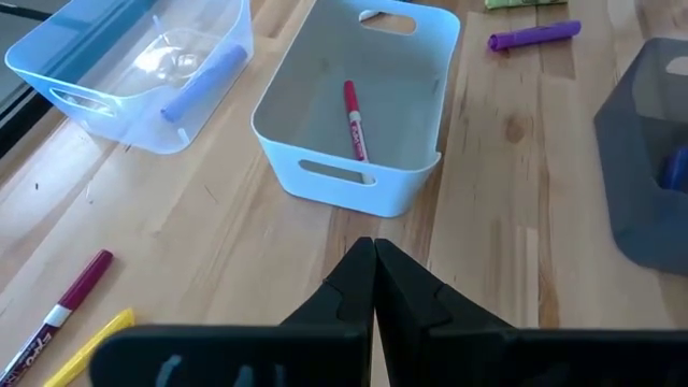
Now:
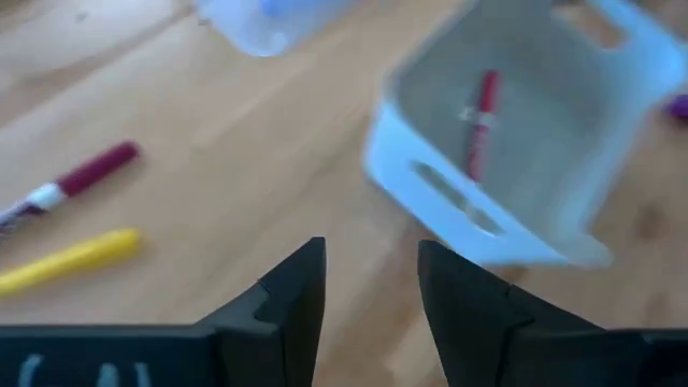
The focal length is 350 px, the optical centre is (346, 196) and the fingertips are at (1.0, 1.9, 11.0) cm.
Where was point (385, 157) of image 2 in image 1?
[285, 171]
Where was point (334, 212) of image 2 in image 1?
[274, 230]
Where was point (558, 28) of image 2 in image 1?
[370, 33]
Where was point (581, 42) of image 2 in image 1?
[391, 36]
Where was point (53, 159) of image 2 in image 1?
[48, 294]
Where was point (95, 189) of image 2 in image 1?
[90, 297]
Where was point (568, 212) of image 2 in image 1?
[430, 144]
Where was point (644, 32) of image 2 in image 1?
[417, 14]
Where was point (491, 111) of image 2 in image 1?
[355, 109]
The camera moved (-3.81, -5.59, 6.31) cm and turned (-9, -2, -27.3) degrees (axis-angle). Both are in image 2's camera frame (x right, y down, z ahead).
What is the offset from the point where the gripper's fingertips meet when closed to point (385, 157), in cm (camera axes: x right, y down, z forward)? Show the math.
Match in image 1: (285, 171)
Lens distortion: small
With the camera's turn undone = (285, 171) rotated by (9, 2, 27.3) degrees = (327, 94)
Shift in y = 94 - 157 = -63 px
Pixels from centre = 94 - 196 = -102 px
Depth = (focal length * move down - pixels from centre * move ahead) / shift = (350 * (-5.59) - (-102) * 6.31) / (-63) = (-1956.5 - (-643.62)) / (-63) = -1312.88 / (-63) = 20.8 cm
Right of the camera = (x - centre x) * depth / focal length = (385 - 346) * 20.8 / 350 = 2.3 cm
Down from the camera = (y - centre y) * depth / focal length = (157 - 196) * 20.8 / 350 = -2.3 cm
From the fingertips = (right, down, depth) - fingertips = (2.3, -2.3, 20.8) - (1.0, 1.9, 11.0) = (1.3, -4.2, 9.8) cm
Between the fingers? no
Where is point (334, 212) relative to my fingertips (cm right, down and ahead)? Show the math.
Match in image 1: (274, 230)
Lens distortion: small
With the camera's turn undone = (274, 230) rotated by (9, 2, 27.3) degrees = (291, 143)
Shift in y = 143 - 212 = -69 px
Pixels from centre = 143 - 196 = -53 px
Depth = (focal length * move down - pixels from centre * move ahead) / shift = (350 * (-5.59) - (-53) * 6.31) / (-69) = (-1956.5 - (-334.43)) / (-69) = -1622.07 / (-69) = 23.5 cm
Right of the camera = (x - centre x) * depth / focal length = (334 - 346) * 23.5 / 350 = -0.8 cm
Down from the camera = (y - centre y) * depth / focal length = (212 - 196) * 23.5 / 350 = 1.1 cm
From the fingertips = (right, down, depth) - fingertips = (-0.8, 1.1, 23.5) - (1.0, 1.9, 11.0) = (-1.8, -0.8, 12.5) cm
Between the fingers? no
